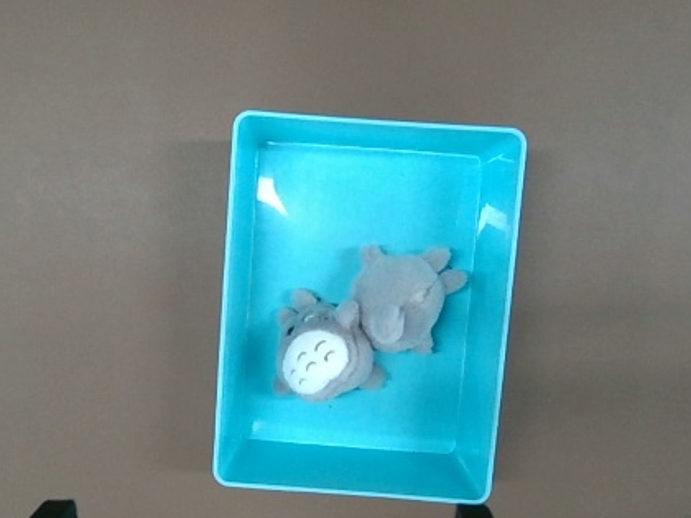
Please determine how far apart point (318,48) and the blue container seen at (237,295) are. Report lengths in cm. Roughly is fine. 25 centimeters
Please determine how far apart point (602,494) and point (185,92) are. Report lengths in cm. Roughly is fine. 59 centimeters
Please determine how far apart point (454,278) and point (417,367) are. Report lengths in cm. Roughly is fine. 10 centimeters
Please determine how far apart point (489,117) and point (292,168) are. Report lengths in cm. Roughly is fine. 20 centimeters
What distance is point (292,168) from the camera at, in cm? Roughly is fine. 63 centimeters
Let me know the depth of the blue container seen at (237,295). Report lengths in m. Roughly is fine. 0.59 meters
